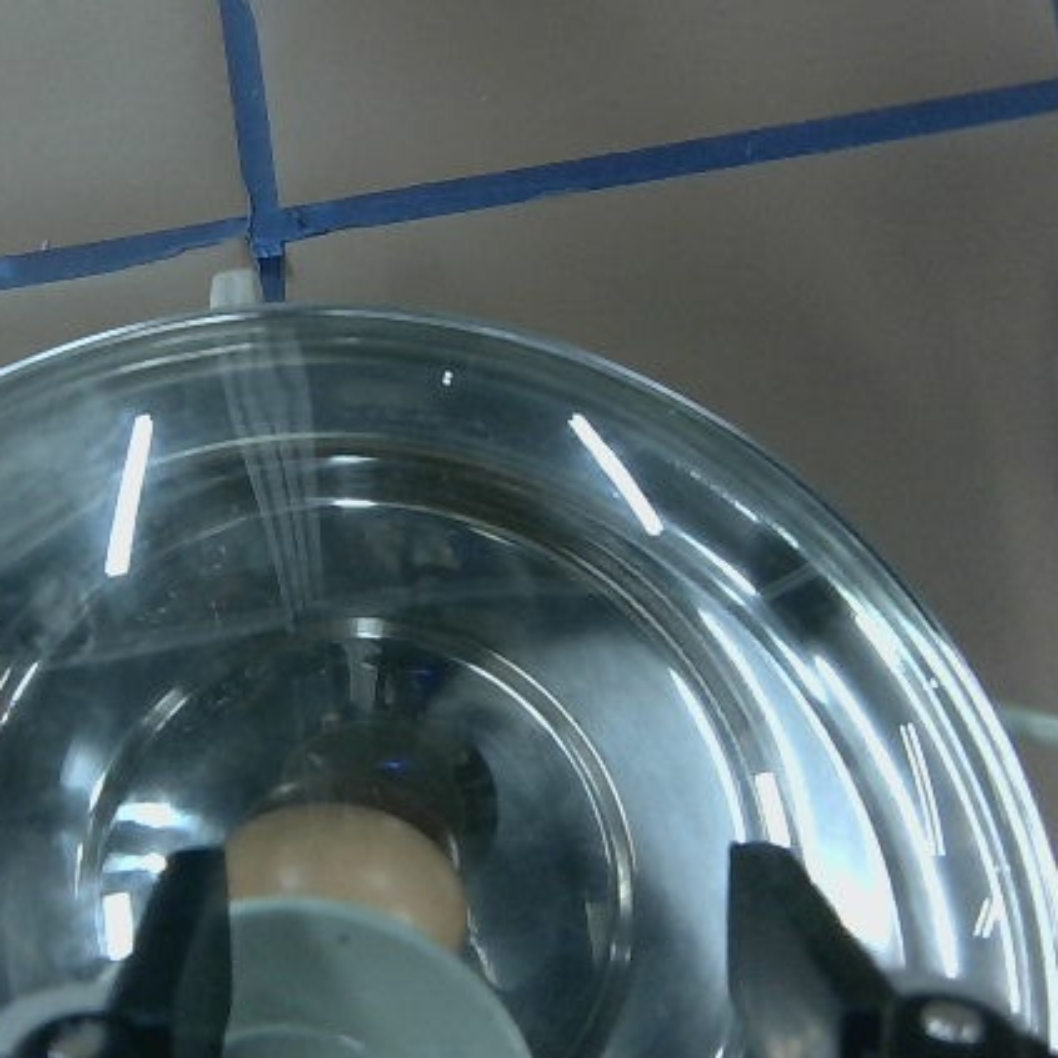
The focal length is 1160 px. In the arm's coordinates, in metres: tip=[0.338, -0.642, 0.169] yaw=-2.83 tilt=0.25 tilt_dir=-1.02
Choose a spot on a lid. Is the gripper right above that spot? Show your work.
Lid: pixel (589, 636)
Spot straight below the gripper: (475, 799)
Gap right in the image: about 0.027 m
Gap up in the image: about 0.038 m
Image right, in the arm's axes = (cos(yaw), sin(yaw)) = (cos(-2.83), sin(-2.83)) = (-0.952, -0.307)
Image up, in the arm's axes = (-sin(yaw), cos(yaw)) = (0.307, -0.952)
Move = gap right * image right + gap up * image up = 0.027 * (-0.952, -0.307) + 0.038 * (0.307, -0.952) = (-0.014, -0.044) m
New position = tip + move = (0.338, -0.642) + (-0.014, -0.044) = (0.324, -0.686) m
Distance to move = sqrt((-0.014)^2 + (-0.044)^2) = 0.046 m
Lined up (within 0.02 m)? 0.046 >= 0.02, so no
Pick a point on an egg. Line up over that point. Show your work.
Egg: pixel (326, 849)
Spot straight below the gripper: (475, 799)
Gap right in the image: about -0.031 m
Gap up in the image: about -0.005 m
Image right, in the arm's axes = (cos(yaw), sin(yaw)) = (cos(-2.83), sin(-2.83)) = (-0.952, -0.307)
Image up, in the arm's axes = (-sin(yaw), cos(yaw)) = (0.307, -0.952)
Move = gap right * image right + gap up * image up = -0.031 * (-0.952, -0.307) + (-0.005) * (0.307, -0.952) = (0.028, 0.014) m
New position = tip + move = (0.338, -0.642) + (0.028, 0.014) = (0.366, -0.628) m
Distance to move = sqrt(0.028^2 + 0.014^2) = 0.031 m
Lined up already (within 0.02 m)? 0.031 >= 0.02, so no
